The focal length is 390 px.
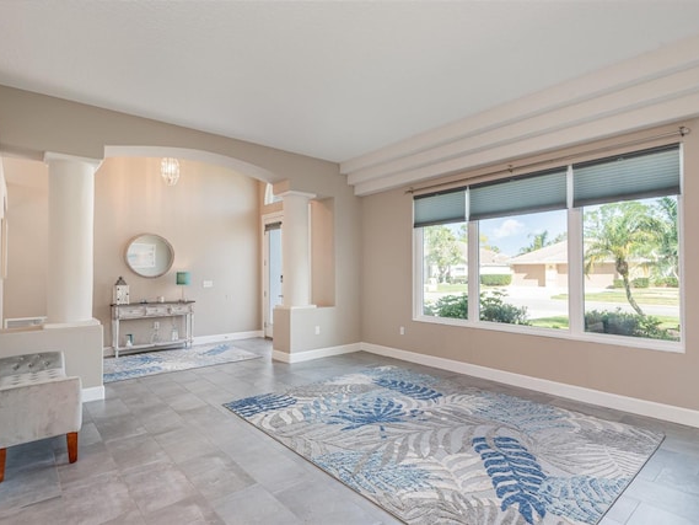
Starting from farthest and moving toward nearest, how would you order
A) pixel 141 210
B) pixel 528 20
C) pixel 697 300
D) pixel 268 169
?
pixel 141 210, pixel 268 169, pixel 697 300, pixel 528 20

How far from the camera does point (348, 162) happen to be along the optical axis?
628cm

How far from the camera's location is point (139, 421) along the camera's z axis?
143 inches

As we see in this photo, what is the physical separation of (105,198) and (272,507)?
6346mm

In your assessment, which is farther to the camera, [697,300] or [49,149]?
[49,149]

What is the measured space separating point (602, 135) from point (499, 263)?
184cm

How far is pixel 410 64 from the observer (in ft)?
10.9

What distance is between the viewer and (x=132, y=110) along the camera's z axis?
4.32m

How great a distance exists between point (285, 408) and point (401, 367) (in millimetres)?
2129

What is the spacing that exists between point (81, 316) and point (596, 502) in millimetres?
4842

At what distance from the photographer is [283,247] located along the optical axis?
6.18 metres

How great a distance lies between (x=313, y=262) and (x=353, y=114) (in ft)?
9.94

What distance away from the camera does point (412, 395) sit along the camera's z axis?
4.22 m

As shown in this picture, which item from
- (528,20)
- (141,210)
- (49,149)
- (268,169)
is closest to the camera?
(528,20)

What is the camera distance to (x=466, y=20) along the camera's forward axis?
107 inches

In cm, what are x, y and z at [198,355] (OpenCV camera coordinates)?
(-247, 153, 645)

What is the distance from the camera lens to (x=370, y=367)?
18.1ft

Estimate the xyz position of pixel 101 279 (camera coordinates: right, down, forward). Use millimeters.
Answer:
(-4168, 291, 6667)

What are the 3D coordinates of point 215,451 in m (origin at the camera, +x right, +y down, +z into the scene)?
(-1.02, 1.45, 3.00)

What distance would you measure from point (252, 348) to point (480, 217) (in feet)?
14.9

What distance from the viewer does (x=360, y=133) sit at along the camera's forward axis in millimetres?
4998

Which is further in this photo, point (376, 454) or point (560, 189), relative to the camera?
point (560, 189)

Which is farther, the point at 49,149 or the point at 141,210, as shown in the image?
the point at 141,210
